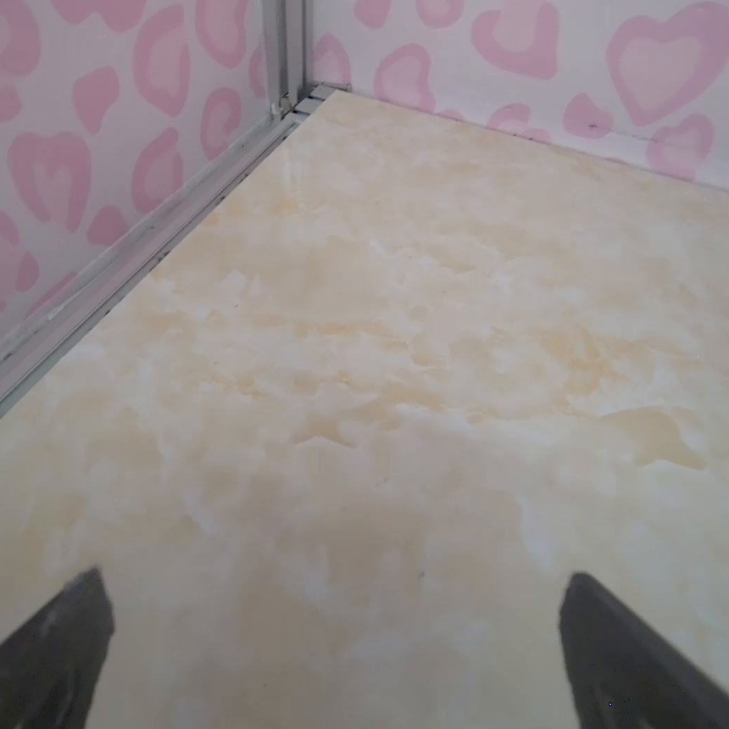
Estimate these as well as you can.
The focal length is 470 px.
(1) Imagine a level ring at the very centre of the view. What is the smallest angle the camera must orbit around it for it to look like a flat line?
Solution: ~53°
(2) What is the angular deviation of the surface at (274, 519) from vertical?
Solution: ~90°
